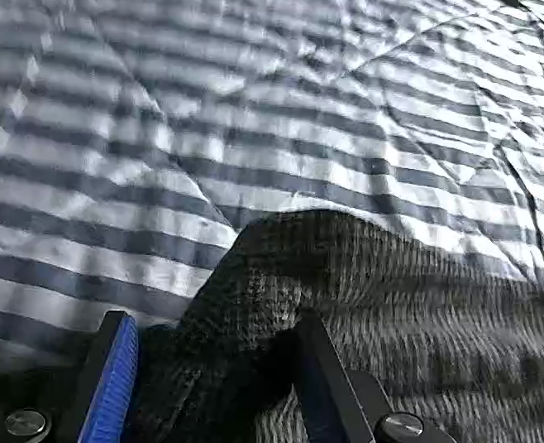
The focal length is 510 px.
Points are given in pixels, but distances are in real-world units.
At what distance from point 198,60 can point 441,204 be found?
0.15 metres

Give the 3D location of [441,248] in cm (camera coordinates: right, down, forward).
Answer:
(8.2, 1.4, 23.4)

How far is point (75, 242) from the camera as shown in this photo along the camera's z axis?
0.19 meters

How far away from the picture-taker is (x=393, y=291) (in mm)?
181

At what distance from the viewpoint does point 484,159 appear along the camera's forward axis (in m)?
0.28

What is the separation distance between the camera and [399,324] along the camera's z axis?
17.8cm

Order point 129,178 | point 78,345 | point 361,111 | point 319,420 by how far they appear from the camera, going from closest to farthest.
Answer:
point 319,420 < point 78,345 < point 129,178 < point 361,111

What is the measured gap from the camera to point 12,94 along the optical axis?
0.704ft

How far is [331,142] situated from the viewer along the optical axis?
25.2cm

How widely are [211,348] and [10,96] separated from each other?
0.528 ft

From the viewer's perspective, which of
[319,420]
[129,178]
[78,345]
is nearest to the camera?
[319,420]

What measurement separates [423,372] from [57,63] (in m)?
0.22

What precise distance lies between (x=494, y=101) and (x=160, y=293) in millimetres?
258

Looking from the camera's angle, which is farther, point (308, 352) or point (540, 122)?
point (540, 122)

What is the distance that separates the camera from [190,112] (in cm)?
23.8

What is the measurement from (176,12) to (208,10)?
0.068ft

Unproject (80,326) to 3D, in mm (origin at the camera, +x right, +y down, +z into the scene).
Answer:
(-67, 38, 169)

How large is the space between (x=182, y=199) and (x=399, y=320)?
101 millimetres

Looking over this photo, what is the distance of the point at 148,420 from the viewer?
13.0 centimetres

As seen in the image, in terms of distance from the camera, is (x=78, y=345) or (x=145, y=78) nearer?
(x=78, y=345)

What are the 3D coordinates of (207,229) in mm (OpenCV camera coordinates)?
(-26, 3, 205)

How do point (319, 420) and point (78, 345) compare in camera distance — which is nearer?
point (319, 420)

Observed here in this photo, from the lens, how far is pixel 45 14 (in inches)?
9.83
